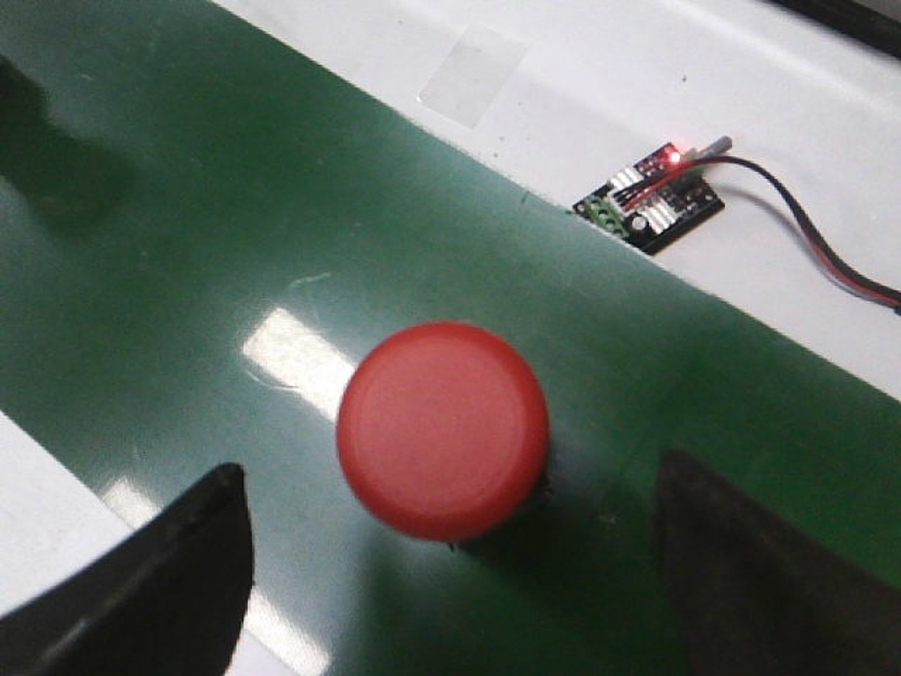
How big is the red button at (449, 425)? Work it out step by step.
Actual size ≈ 3.8 cm
Endpoints: (368, 507), (519, 356)
Size in pixels = √((519 − 368)² + (507 − 356)²) = 214 px
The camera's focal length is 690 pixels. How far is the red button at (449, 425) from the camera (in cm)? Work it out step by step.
Depth = focal length × actual size / size in pixels = 690 × 3.8 / 214 = 12.3 cm
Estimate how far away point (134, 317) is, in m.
0.22
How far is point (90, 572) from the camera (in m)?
0.08
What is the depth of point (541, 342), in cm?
19.7
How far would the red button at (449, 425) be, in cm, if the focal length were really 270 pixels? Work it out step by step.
Depth = focal length × actual size / size in pixels = 270 × 3.8 / 214 = 4.8 cm
